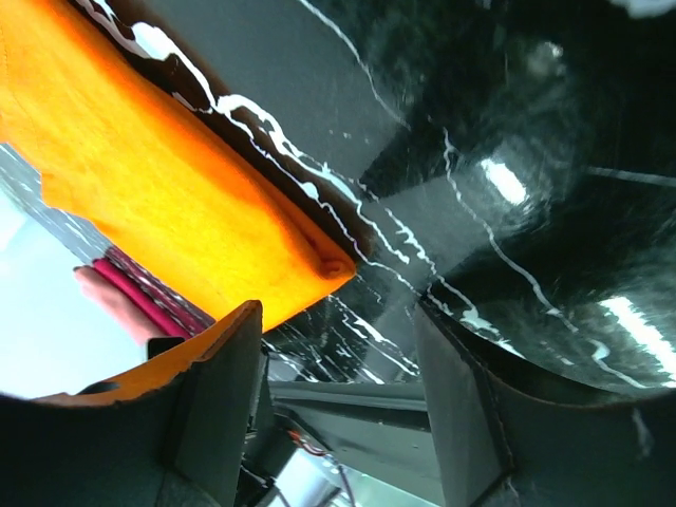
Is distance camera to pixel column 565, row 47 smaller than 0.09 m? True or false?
True
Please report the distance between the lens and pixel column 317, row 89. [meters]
Roughly 0.105 m
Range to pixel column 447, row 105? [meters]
Roughly 0.086 m
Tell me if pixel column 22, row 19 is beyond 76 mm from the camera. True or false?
True
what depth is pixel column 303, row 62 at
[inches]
Roughly 4.0 in
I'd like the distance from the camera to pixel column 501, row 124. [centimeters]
Roughly 8.2 cm
